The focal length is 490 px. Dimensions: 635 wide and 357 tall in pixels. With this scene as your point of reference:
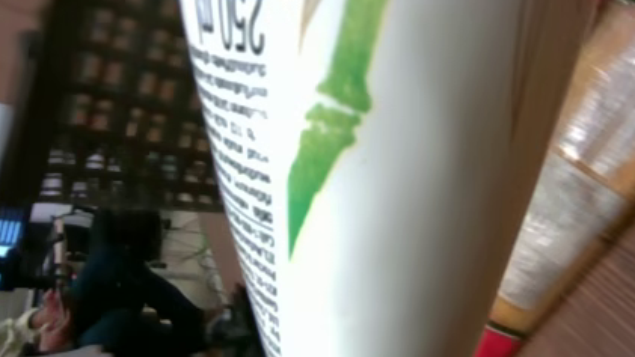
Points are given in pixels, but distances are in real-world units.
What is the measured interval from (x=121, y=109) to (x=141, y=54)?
52mm

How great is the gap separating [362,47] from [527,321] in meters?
0.263

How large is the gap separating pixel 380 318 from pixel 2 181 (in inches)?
18.27

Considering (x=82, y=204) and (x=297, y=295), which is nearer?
(x=297, y=295)

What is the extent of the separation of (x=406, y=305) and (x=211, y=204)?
1.623ft

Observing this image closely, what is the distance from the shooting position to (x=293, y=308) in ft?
0.206

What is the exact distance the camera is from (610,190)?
0.768 feet

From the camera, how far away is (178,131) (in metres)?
0.491

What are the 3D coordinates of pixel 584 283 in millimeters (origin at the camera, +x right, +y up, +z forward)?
(151, -60, 261)

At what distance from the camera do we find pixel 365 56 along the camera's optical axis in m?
0.053

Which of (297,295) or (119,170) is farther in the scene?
(119,170)

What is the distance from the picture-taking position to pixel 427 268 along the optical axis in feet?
0.195

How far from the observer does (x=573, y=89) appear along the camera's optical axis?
0.247 metres

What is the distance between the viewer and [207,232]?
0.805 m

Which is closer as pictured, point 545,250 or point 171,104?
point 545,250

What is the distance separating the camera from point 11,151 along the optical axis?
43.2 centimetres

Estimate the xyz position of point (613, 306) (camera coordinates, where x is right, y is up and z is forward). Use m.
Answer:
(0.158, -0.068, 0.245)

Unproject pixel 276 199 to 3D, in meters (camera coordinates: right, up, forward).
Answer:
(-0.005, -0.003, 0.061)

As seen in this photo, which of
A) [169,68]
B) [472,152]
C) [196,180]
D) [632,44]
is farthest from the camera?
[196,180]

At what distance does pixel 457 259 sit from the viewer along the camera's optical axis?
6.0cm

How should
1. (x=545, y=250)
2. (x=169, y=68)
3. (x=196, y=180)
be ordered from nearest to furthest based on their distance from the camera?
(x=545, y=250) → (x=169, y=68) → (x=196, y=180)

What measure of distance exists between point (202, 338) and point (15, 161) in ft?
0.754

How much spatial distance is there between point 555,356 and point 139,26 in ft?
1.343
